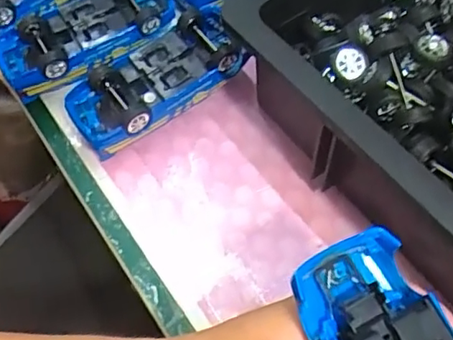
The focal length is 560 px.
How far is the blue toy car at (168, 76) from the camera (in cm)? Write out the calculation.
Endpoints: (77, 129), (231, 34)
True size: about 12.7 cm
Size in the image = sqrt((231 - 77)^2 + (129 - 34)^2) = 181 px
Distance from the camera = focal length * true size / size in the image = 560 * 12.7 / 181 = 39.3 cm
